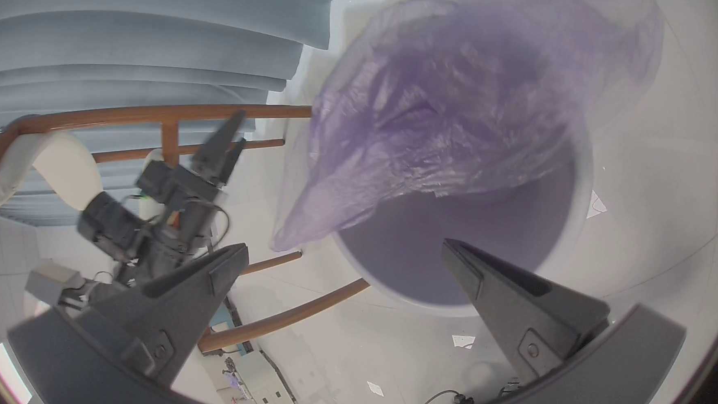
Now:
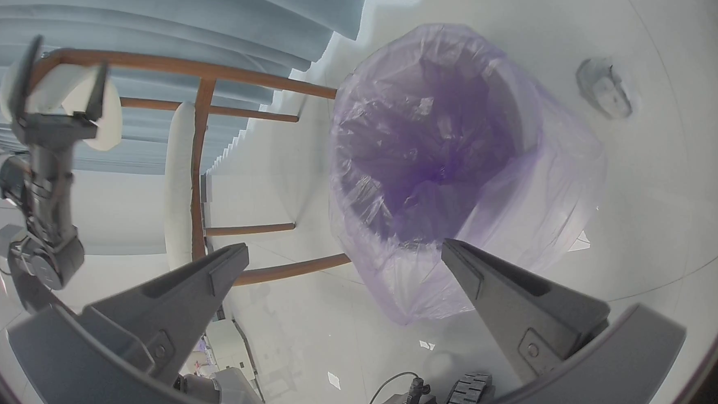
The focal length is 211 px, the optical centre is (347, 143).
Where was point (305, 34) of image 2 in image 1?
[273, 53]
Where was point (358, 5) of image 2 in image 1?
[325, 12]
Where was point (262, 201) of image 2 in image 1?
[265, 230]
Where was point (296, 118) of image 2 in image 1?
[282, 140]
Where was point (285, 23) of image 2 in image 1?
[251, 45]
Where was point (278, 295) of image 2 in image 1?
[300, 323]
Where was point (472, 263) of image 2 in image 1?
on the gripper
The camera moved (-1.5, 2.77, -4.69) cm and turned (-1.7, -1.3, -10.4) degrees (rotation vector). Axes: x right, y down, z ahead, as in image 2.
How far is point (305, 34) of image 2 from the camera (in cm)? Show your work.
In image 1: (273, 53)
Lens distortion: too large to triangulate
Depth by eye ≈ 60.8 cm
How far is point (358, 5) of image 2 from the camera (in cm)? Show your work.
In image 1: (325, 12)
Lens distortion: too large to triangulate
Depth by eye ≈ 52.7 cm
